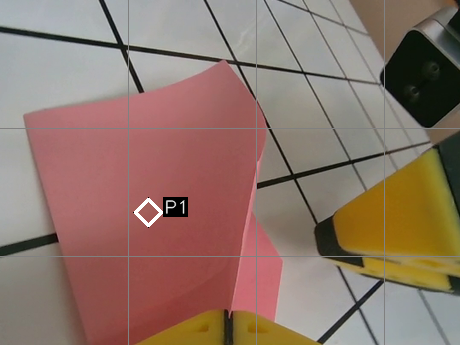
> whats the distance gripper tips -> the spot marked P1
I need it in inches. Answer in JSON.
{"estimate_in": 3}
